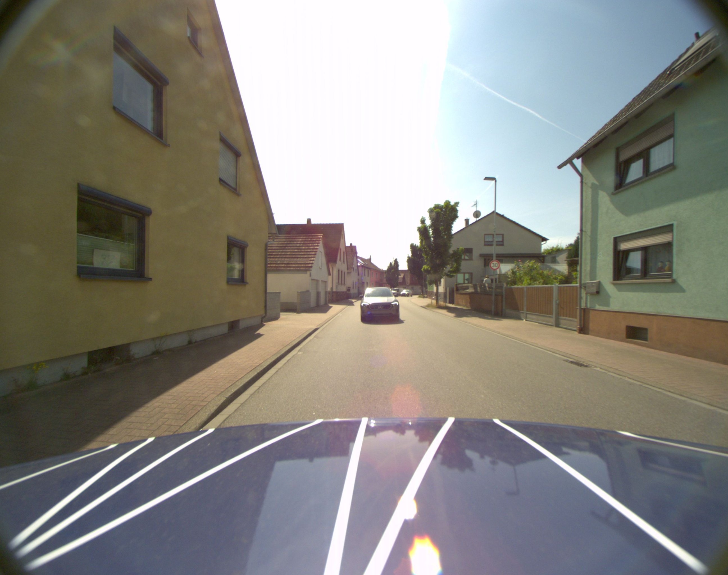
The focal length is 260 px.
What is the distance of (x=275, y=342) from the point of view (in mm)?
7357

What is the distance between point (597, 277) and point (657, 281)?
66.2 inches

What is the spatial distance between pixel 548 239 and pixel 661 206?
79.4 ft

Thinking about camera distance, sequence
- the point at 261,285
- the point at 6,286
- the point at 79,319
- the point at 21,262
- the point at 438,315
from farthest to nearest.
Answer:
the point at 438,315
the point at 261,285
the point at 79,319
the point at 21,262
the point at 6,286

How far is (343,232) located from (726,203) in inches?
1137

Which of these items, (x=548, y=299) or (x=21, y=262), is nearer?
(x=21, y=262)

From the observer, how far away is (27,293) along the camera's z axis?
324 cm

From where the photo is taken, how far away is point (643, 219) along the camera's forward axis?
21.9ft

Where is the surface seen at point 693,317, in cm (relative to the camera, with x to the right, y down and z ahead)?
(711, 59, 553)

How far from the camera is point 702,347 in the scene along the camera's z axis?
5320 mm

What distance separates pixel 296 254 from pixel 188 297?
1269 centimetres

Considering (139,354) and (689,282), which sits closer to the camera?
(139,354)

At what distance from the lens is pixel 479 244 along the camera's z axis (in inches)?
1104

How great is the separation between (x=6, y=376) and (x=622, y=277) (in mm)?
12568

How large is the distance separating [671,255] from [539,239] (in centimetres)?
2411

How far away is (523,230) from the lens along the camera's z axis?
27438 millimetres

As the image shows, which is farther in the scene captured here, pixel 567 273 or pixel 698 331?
pixel 567 273

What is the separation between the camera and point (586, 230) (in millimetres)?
8415

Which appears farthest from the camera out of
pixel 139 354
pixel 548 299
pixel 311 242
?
pixel 311 242

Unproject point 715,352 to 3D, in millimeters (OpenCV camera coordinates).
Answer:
(7039, 1242, 5142)

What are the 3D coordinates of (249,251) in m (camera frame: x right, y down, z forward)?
(-3.97, -1.32, 8.76)

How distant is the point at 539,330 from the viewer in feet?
34.0

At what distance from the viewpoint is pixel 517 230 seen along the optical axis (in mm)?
27528
